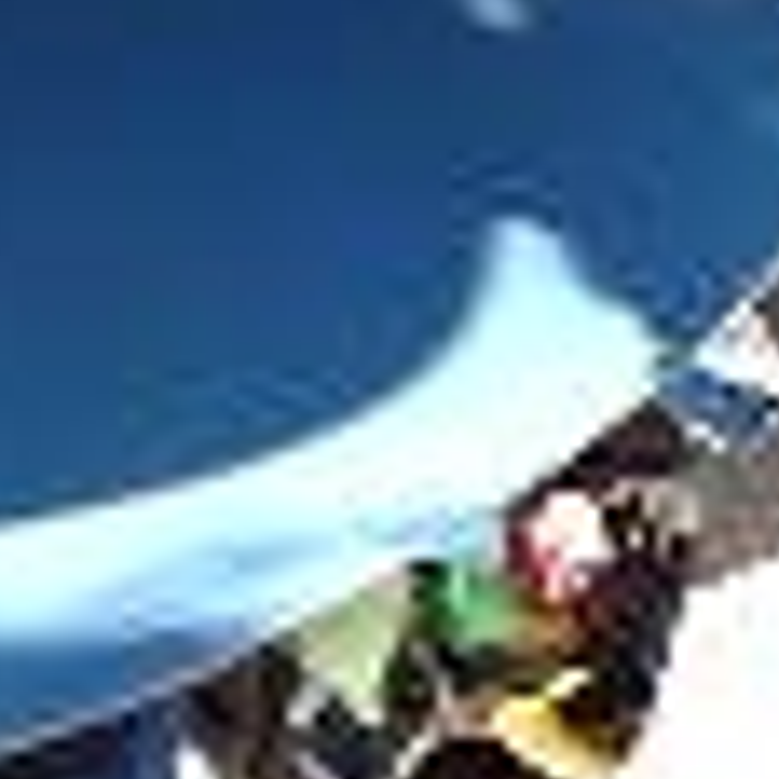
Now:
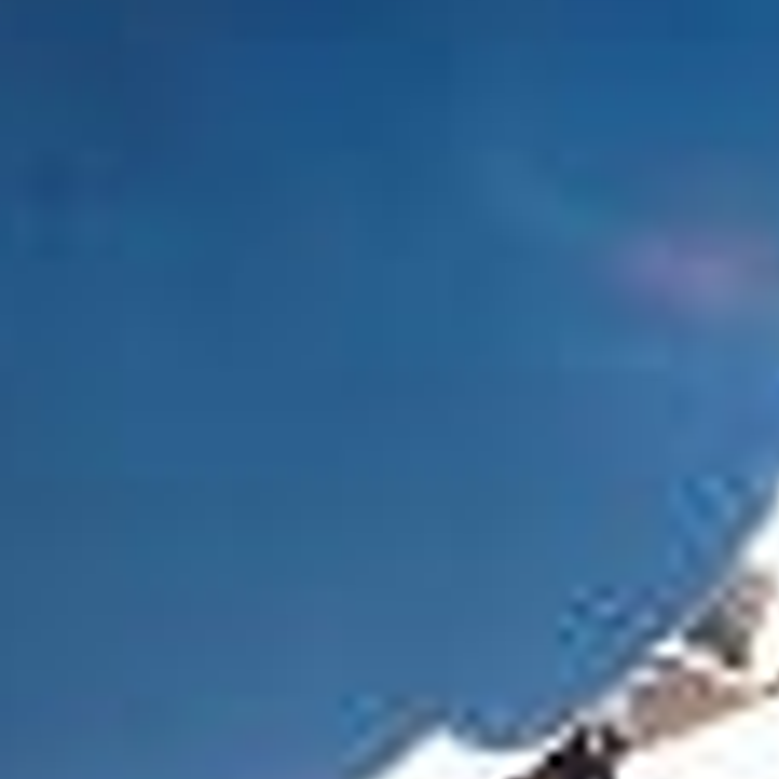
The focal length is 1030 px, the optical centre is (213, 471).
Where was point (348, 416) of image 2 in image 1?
out of view
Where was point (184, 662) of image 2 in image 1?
[2, 80]
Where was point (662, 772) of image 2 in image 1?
[729, 609]
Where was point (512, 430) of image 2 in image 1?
out of view
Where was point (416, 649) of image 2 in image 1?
[437, 126]
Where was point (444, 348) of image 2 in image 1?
out of view
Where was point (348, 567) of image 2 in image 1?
out of view
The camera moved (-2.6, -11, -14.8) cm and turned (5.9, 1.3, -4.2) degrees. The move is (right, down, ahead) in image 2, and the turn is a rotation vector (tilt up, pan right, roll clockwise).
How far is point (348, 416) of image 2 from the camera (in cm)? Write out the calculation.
In image 1: out of view, so can't triangulate
Depth by eye ≈ 31.9 cm
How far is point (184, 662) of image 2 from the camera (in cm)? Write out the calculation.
In image 1: (2, 80)
Lens distortion: too large to triangulate
Depth by eye ≈ 31.8 cm
